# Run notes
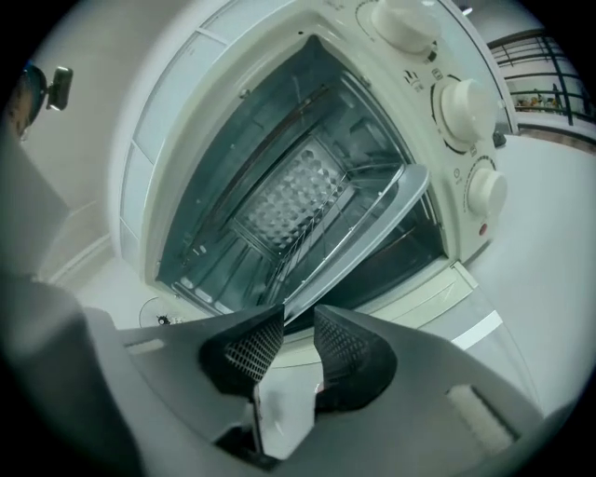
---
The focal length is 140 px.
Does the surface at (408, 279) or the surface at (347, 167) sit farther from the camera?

The surface at (347, 167).

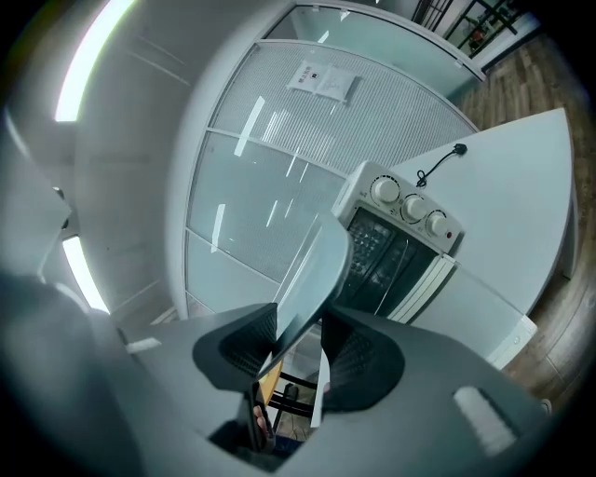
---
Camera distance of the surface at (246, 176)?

43.5 in.

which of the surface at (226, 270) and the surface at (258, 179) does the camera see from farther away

The surface at (226, 270).

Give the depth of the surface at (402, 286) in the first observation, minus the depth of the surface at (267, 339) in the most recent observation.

1.8 in.

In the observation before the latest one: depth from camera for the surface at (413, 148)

2.6 in.

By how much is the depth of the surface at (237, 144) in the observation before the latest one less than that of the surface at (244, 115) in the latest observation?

33.5 in.

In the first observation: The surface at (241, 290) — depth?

10.4 in.

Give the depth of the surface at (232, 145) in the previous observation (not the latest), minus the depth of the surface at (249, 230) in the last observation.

-44.7 in.

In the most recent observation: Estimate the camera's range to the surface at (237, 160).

42.8 in.

